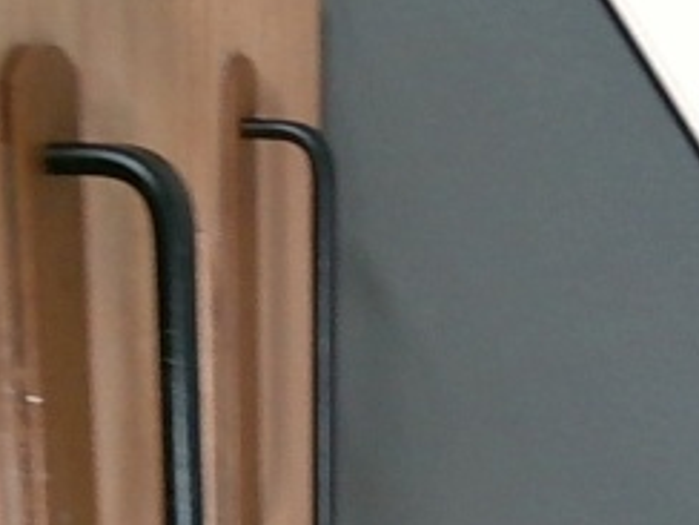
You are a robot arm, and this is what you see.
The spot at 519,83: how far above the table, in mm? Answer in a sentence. It's 0 mm up.
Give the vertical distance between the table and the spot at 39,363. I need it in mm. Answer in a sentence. Its height is 291 mm.
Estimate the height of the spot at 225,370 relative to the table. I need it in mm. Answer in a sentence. Its height is 149 mm.
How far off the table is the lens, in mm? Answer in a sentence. It's 508 mm up.
